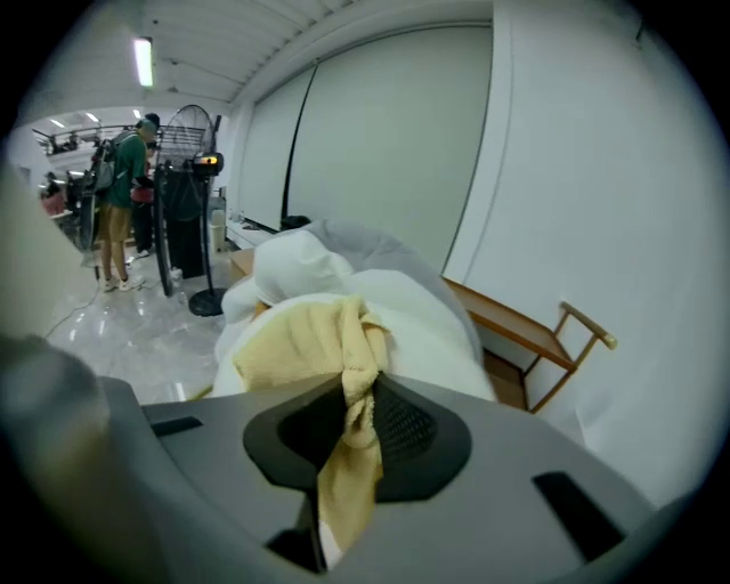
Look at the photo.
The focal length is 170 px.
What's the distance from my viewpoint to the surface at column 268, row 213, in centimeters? About 193.4 centimeters
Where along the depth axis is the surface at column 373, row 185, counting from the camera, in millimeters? About 1049 millimeters
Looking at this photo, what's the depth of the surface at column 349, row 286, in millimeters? About 245 millimeters
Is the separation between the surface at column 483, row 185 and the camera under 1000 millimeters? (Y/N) Y
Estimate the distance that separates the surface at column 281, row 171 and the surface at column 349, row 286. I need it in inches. About 84.5 inches
